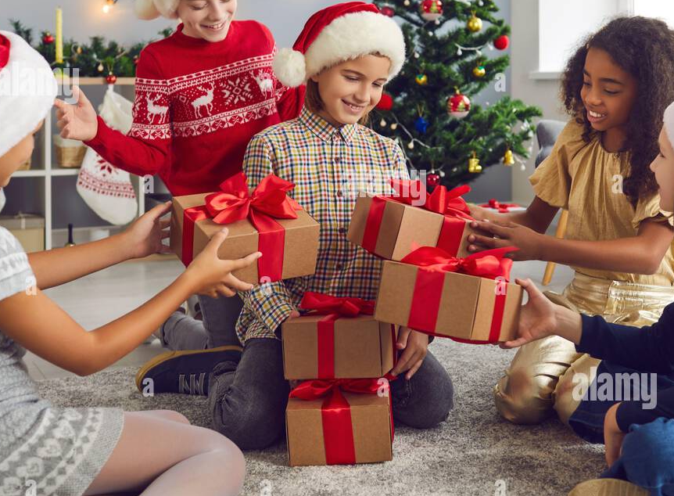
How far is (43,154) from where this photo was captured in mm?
4313

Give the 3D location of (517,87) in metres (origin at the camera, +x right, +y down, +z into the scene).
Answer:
(1.03, -0.92, 5.24)

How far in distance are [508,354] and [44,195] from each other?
2.68 m

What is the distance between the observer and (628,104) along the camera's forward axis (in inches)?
77.6

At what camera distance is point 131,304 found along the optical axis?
3.43 metres

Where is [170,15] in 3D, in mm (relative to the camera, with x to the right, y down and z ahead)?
(-421, -587, 2350)

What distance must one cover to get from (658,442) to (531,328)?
0.32 meters

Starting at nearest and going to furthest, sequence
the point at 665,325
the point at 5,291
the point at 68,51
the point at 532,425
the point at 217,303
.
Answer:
the point at 5,291, the point at 665,325, the point at 532,425, the point at 217,303, the point at 68,51

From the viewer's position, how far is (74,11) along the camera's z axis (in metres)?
4.49

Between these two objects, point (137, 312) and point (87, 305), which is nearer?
point (137, 312)

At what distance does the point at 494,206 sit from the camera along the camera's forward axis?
283cm

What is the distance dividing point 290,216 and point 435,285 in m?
0.30

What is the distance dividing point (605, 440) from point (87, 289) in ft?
8.43

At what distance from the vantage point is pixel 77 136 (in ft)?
6.63

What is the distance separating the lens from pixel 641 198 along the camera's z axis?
1949 millimetres

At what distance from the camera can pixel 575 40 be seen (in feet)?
16.7

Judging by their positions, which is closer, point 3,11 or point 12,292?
point 12,292

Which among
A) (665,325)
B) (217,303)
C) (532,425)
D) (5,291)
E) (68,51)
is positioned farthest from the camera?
(68,51)

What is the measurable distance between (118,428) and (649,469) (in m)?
0.82

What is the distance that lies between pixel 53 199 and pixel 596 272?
10.5 ft

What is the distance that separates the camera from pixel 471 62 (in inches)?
149

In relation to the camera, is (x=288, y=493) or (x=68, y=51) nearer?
(x=288, y=493)

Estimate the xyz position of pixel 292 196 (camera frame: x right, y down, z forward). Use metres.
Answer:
(-0.09, -0.11, 1.97)
